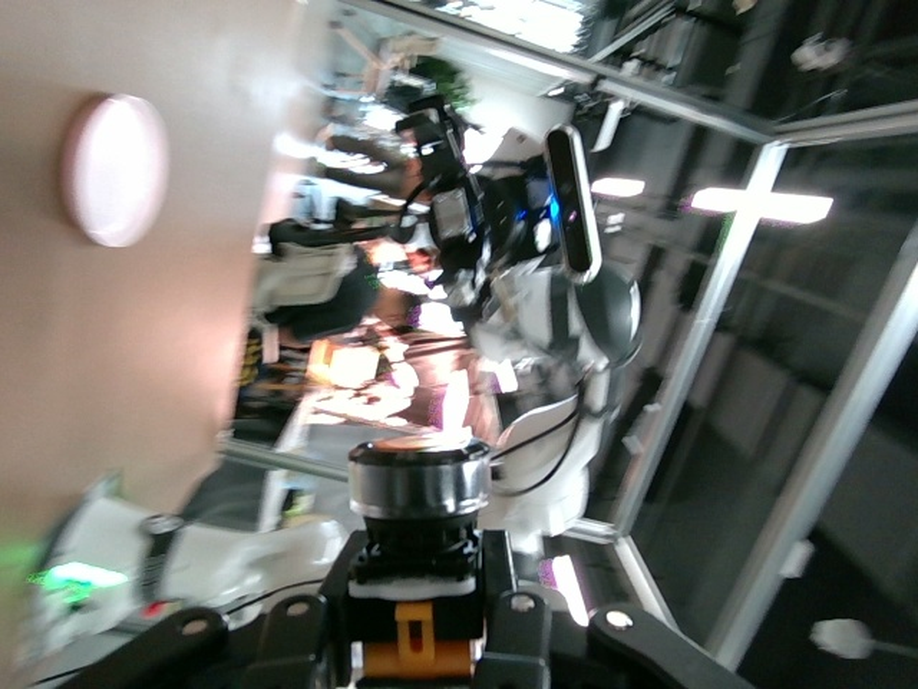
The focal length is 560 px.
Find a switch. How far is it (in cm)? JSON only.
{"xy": [418, 561], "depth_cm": 12.8}
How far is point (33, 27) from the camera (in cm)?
52.2
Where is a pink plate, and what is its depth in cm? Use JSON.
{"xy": [115, 170], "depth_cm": 69.2}
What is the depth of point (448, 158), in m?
0.432
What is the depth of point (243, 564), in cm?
83.8
